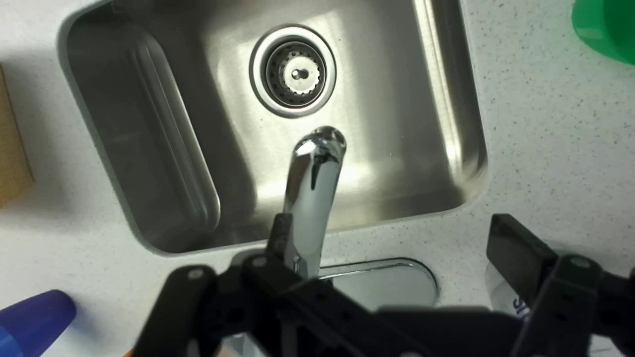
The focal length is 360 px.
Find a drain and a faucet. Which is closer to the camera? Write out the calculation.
Drain: pixel (291, 73), depth ≈ 49.3 cm
Faucet: pixel (320, 148), depth ≈ 17.7 cm
Depths: 17.7 < 49.3
Closer: faucet
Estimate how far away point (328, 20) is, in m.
0.446
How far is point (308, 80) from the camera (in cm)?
48.9
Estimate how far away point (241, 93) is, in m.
0.505
